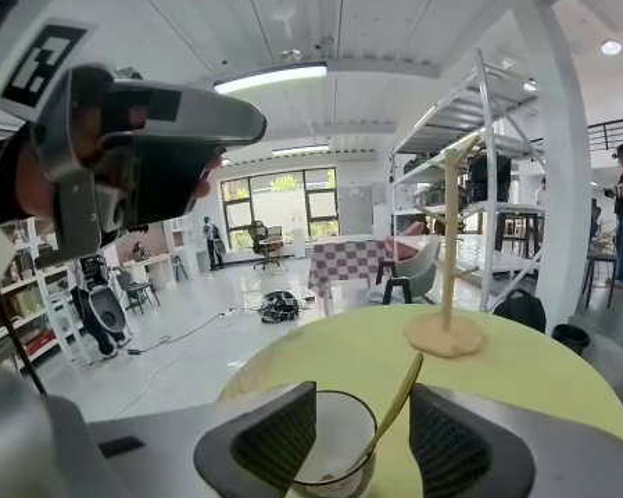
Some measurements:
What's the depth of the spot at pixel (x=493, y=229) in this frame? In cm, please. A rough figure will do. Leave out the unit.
91
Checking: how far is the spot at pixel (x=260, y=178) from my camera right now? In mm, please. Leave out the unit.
5463
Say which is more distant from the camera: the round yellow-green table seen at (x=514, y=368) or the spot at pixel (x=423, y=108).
spot at pixel (x=423, y=108)
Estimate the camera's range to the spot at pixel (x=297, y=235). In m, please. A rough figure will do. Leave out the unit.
5.59
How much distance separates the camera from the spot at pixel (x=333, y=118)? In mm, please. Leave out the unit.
3708
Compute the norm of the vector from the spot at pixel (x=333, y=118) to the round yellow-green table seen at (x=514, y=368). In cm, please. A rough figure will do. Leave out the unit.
438
